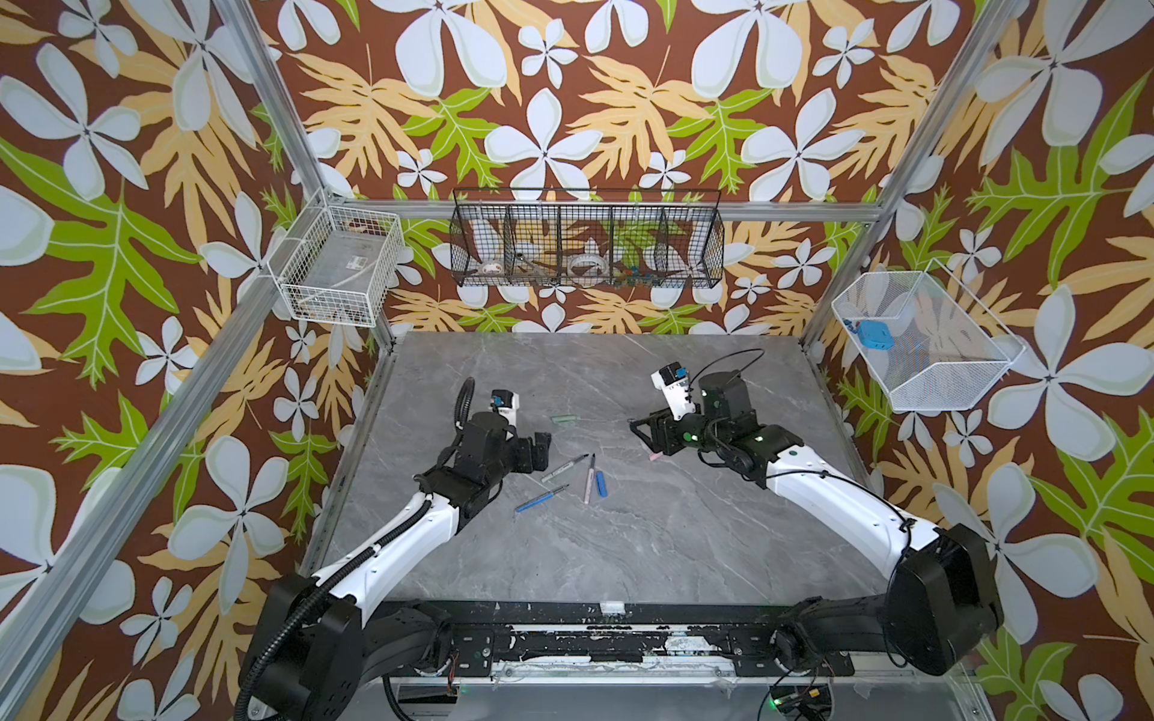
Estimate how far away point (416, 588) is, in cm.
82.1
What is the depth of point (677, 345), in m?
1.223
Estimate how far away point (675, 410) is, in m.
0.735
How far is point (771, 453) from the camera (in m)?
0.580
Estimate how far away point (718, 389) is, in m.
0.640
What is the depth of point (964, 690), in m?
0.724
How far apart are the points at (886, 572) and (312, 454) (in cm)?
99.1
